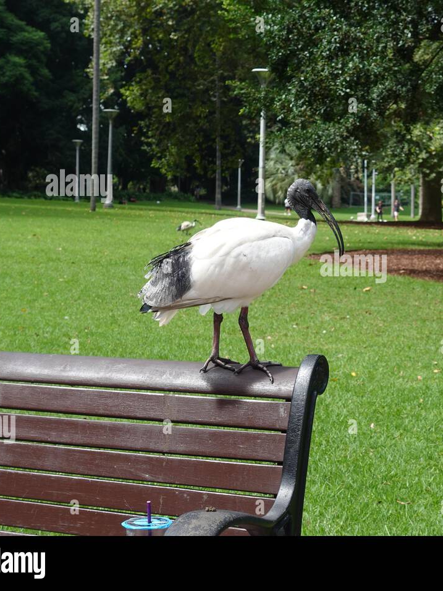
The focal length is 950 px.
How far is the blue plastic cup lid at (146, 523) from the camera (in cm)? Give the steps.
Edges: (121, 524), (172, 522)
Physical span ≈ 17.0 cm
Apparent span = √((172 - 121)² + (524 - 522)²) = 51 px
Distance = focal length · physical span / apparent span = 950 · 17.0 / 51 = 316.7 cm
